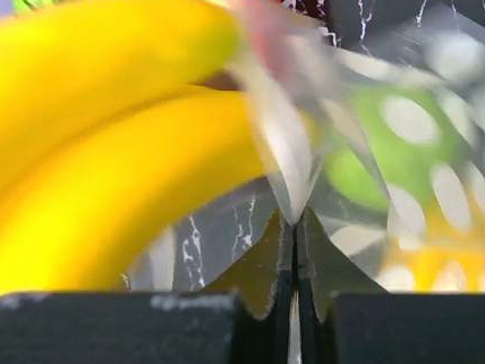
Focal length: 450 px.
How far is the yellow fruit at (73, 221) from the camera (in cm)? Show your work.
Actual span ≈ 3.4 cm
Opposite edges: (34, 170), (118, 280)
Span in pixels = sqrt((118 - 34)^2 + (280 - 170)^2) = 138 px
Depth = focal length * actual span / span in pixels = 450 * 3.4 / 138 = 11.1 cm
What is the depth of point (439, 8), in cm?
36.0
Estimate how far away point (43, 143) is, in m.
0.109
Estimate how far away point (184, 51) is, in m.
0.137
